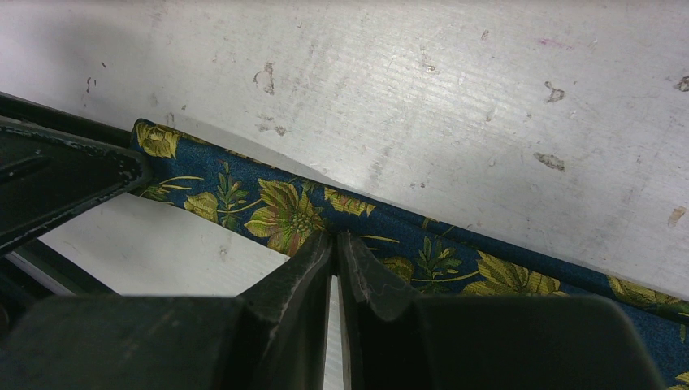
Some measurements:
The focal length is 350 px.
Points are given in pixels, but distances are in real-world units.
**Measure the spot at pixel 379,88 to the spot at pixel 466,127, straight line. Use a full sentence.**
The 3D distance between the spot at pixel 379,88 and the spot at pixel 466,127 comes to 3.8 cm.

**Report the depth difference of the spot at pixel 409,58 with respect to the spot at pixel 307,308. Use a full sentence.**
Relative to the spot at pixel 307,308, the spot at pixel 409,58 is further back by 6.2 cm.

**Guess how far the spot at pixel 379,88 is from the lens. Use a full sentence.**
The scene depth at the spot at pixel 379,88 is 14.5 cm.

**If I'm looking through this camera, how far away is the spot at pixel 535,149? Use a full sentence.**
The picture puts the spot at pixel 535,149 at a depth of 12.8 cm.

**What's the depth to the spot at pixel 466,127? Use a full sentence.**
By my estimate, the spot at pixel 466,127 is 13.5 cm from the camera.

